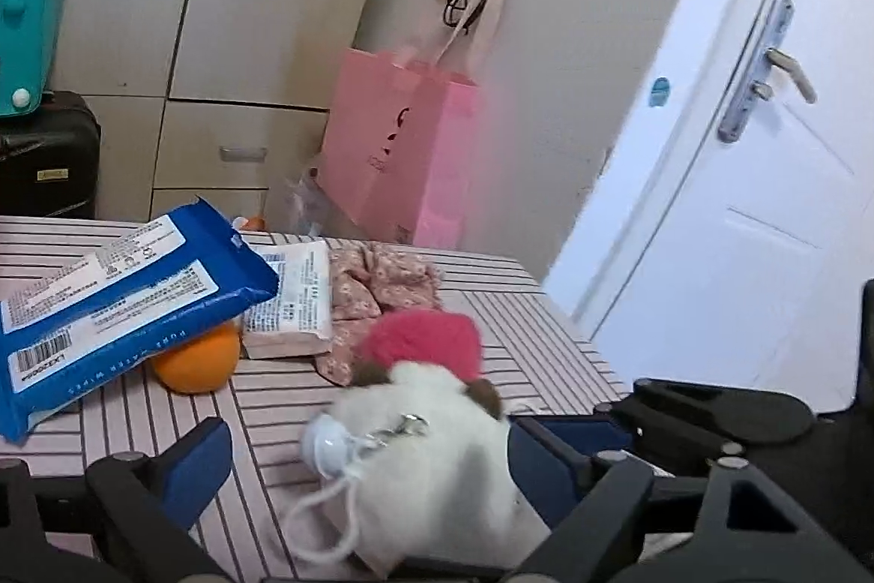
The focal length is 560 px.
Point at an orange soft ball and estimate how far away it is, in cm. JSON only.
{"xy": [201, 362], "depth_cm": 22.7}
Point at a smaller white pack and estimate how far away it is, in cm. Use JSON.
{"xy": [294, 299], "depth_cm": 27.8}
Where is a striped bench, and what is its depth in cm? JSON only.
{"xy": [508, 314], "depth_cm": 39.8}
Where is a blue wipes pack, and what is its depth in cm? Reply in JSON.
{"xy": [118, 314], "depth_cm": 20.8}
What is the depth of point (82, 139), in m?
0.71
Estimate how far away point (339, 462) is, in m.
0.17
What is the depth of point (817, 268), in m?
0.96
